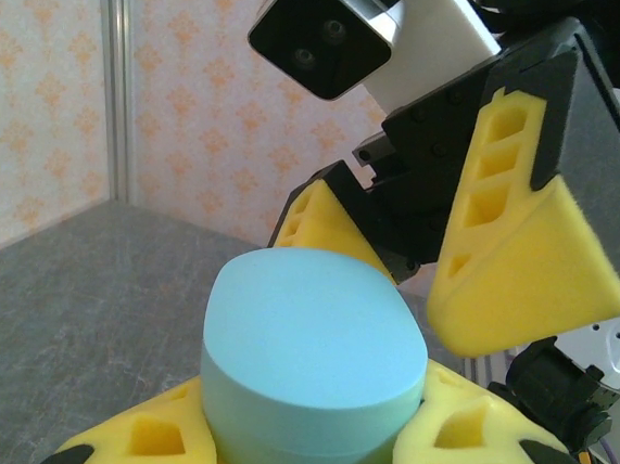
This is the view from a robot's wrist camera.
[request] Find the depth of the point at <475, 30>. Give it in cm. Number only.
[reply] 14
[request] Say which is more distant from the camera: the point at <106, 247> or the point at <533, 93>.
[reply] point at <106, 247>
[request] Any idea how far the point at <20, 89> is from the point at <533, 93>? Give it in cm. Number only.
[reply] 74
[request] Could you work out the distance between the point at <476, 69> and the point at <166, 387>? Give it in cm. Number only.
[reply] 46
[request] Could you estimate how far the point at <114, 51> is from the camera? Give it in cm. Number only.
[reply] 75
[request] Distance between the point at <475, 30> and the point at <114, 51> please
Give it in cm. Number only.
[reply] 77
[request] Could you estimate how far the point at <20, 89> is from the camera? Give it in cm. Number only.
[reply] 62
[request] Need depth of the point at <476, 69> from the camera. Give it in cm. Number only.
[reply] 14
